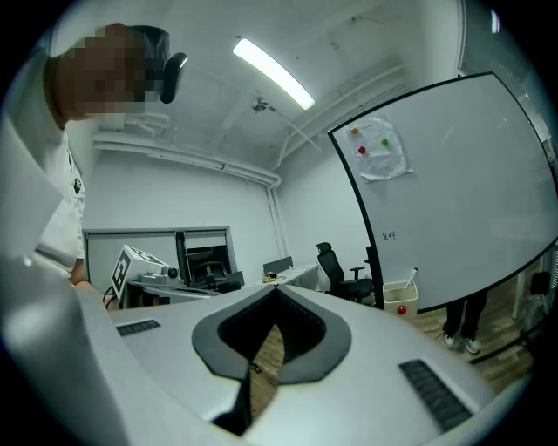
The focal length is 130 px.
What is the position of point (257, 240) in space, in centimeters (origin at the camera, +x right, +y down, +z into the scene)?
(-42.1, 38.4, 259.2)

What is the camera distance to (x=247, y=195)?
9.014 ft

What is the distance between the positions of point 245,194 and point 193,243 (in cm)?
139.9

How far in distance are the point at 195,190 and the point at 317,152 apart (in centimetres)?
250.6

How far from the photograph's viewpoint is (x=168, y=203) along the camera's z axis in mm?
1656

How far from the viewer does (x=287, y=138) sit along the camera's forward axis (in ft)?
8.210

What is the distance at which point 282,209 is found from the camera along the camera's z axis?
3.182 meters

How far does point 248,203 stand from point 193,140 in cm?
167.7

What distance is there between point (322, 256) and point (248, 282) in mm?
1330

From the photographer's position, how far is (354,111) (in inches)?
74.15

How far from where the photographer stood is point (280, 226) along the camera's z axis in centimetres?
309.5

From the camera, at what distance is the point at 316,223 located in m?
2.609

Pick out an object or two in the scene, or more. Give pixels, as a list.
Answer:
- tray [400, 298]

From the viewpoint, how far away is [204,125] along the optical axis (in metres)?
1.868

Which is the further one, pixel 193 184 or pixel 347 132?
pixel 193 184

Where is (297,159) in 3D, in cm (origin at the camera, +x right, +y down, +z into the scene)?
(44.3, -144.5, 289.3)

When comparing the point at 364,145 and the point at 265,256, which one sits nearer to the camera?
the point at 364,145

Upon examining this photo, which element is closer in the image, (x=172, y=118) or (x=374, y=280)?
(x=374, y=280)
